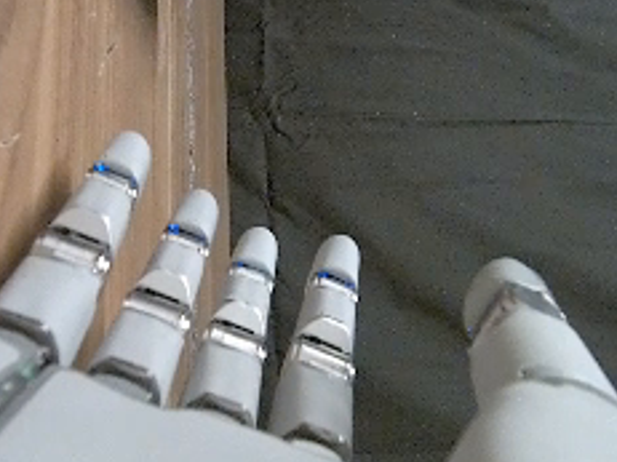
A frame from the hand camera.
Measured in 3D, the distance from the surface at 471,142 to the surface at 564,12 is 224 mm.
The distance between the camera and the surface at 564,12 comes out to 823 mm.
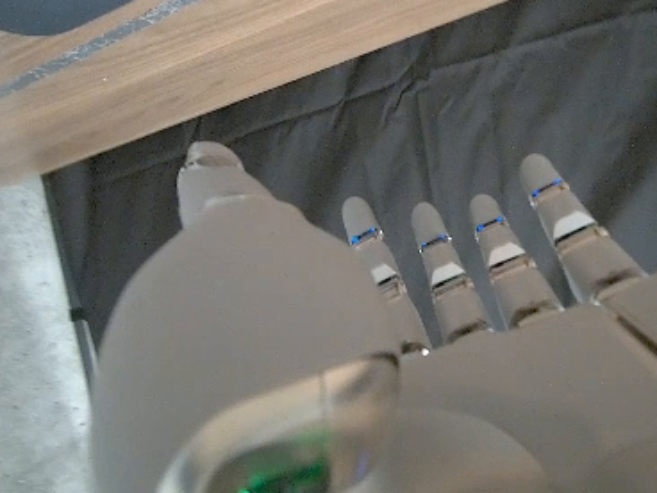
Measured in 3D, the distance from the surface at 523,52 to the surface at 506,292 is 544 mm.
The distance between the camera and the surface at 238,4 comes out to 414 mm.
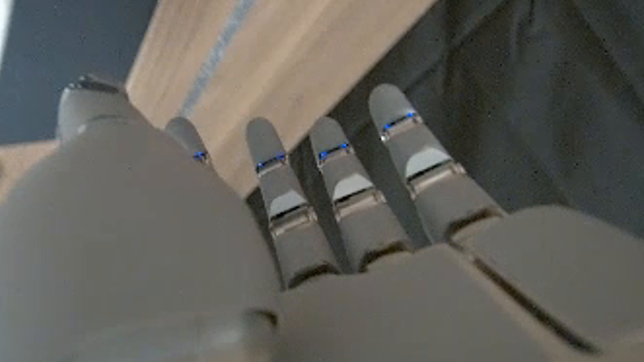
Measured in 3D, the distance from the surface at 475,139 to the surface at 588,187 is 106 mm.
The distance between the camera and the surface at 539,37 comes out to 462 mm.
